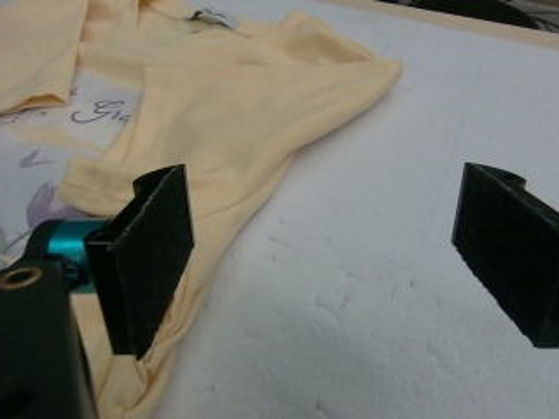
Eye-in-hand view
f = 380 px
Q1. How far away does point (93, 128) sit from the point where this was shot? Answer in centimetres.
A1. Somewhere near 23.7 centimetres.

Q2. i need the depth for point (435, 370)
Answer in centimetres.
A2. Roughly 13.8 centimetres.

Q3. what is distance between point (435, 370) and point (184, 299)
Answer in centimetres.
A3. ~9.9 centimetres

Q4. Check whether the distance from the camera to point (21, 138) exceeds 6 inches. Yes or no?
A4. yes

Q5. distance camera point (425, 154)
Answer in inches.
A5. 8.5 inches from the camera.

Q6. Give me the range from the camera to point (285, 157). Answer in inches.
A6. Depth: 8.0 inches.

